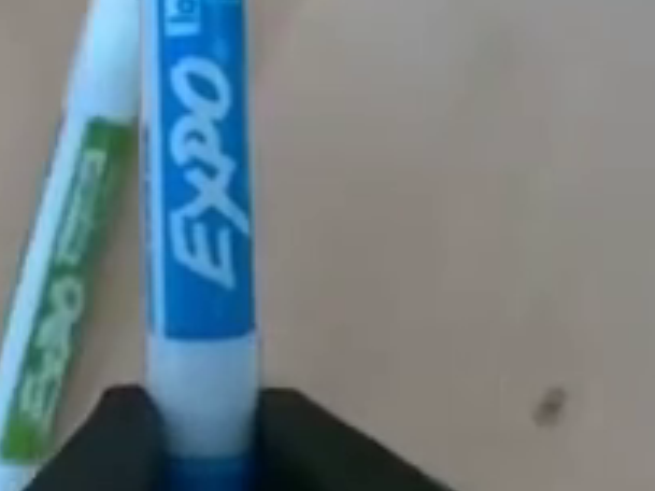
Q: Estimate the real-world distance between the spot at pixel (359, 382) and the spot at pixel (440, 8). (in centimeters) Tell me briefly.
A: Around 5.0 cm.
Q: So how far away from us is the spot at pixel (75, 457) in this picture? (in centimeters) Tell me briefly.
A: 8.6 cm or so.
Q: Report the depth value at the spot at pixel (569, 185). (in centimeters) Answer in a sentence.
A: I'd estimate 14.3 cm.
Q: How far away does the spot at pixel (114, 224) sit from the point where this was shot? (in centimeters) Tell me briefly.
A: Maybe 13.9 cm.
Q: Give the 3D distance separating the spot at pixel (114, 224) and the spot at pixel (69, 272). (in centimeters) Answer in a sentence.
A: They're about 1.0 cm apart.
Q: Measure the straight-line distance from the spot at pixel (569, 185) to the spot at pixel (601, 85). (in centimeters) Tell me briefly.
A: Roughly 1.3 cm in a straight line.
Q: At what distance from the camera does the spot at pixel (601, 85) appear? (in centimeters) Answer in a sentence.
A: It's 14.3 cm away.
